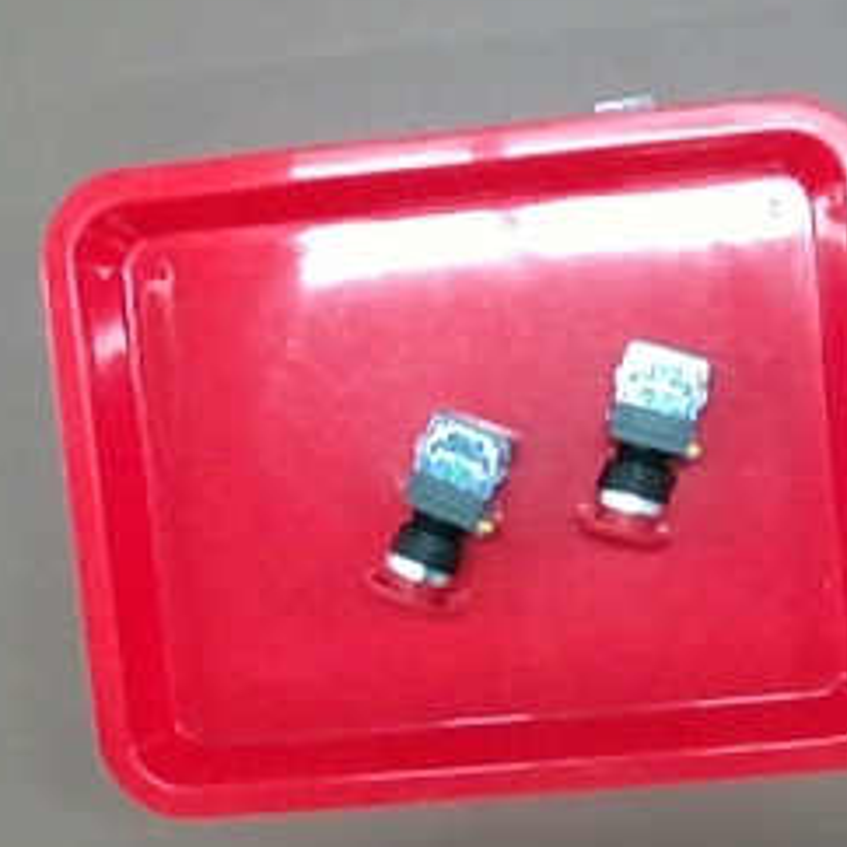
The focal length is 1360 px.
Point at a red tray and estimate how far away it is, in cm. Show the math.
Pixel: (267, 316)
Edge pixels: (455, 135), (515, 794)
Apparent size = √((515 − 455)² + (794 − 135)²) = 662 px
True size ≈ 26.6 cm
Depth = focal length × true size / apparent size = 1360 × 26.6 / 662 = 54.6 cm
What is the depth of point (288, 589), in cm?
57.9
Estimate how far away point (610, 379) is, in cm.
56.2
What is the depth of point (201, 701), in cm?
58.6
